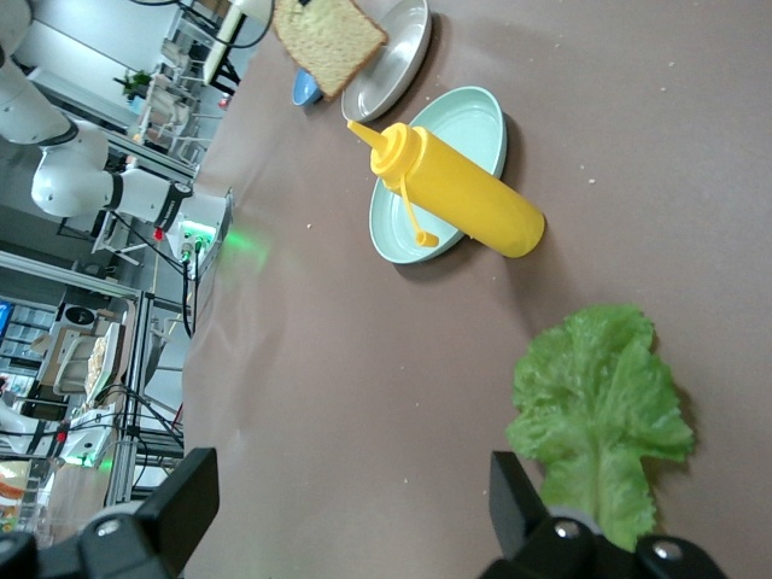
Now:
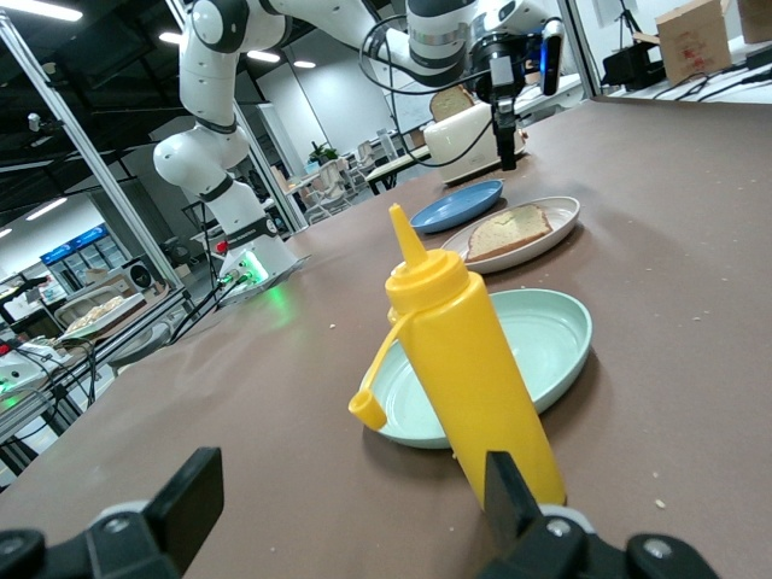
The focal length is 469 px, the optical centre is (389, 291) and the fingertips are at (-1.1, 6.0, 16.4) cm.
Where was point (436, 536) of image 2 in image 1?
[488, 288]
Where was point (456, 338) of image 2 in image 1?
[436, 173]
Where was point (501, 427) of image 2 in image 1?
[490, 204]
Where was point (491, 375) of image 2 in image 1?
[467, 178]
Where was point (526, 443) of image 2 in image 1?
[508, 203]
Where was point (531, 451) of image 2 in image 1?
[512, 205]
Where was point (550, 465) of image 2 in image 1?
[526, 204]
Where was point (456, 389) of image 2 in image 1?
[454, 199]
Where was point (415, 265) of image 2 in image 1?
[384, 148]
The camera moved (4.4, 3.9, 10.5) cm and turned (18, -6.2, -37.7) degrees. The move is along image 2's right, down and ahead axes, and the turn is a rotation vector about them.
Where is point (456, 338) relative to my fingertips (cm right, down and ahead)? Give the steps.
Same point in image 1: (436, 173)
Lens distortion: small
Without the rotation = (436, 173) rotated by (-18, 6.2, 37.7) degrees = (500, 382)
Parallax in x = 500 − 456 = 44 px
Pixels from centre = 500 − 389 = 111 px
Depth = (focal length × move right − pixels from centre × move ahead) ÷ parallax = (469 × 4.4 − 111 × 10.5) ÷ 44 = (2063.6 − 1165.5) ÷ 44 = 898.1 ÷ 44 = 20.4 cm
Right of the camera = (x − centre x) × depth ÷ focal length = (456 − 389) × 20.4 ÷ 469 = 2.9 cm
Down from the camera = (y − centre y) × depth ÷ focal length = (338 − 291) × 20.4 ÷ 469 = 2.0 cm
Offset = (right, down, depth) − fingertips = (2.9, 2.0, 20.4) − (-1.1, 6.0, 16.4) = (4.0, -4.0, 4.0) cm
If I closed now, would that point be between the fingertips? no
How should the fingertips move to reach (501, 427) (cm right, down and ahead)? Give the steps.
Same point in image 1: (490, 204)
Lens distortion: small
Without the rotation = (490, 204) rotated by (-18, 6.2, 37.7) degrees = (529, 443)
Parallax in x = 529 − 501 = 28 px
Pixels from centre = 529 − 389 = 140 px
Depth = (focal length × move right − pixels from centre × move ahead) ÷ parallax = (469 × 4.4 − 140 × 10.5) ÷ 28 = (2063.6 − 1470) ÷ 28 = 593.6 ÷ 28 = 21.2 cm
Right of the camera = (x − centre x) × depth ÷ focal length = (501 − 389) × 21.2 ÷ 469 = 5.1 cm
Down from the camera = (y − centre y) × depth ÷ focal length = (427 − 291) × 21.2 ÷ 469 = 6.1 cm
Offset = (right, down, depth) − fingertips = (5.1, 6.1, 21.2) − (-1.1, 6.0, 16.4) = (6.2, 0.1, 4.8) cm
If I closed now, would that point be between the fingertips? no
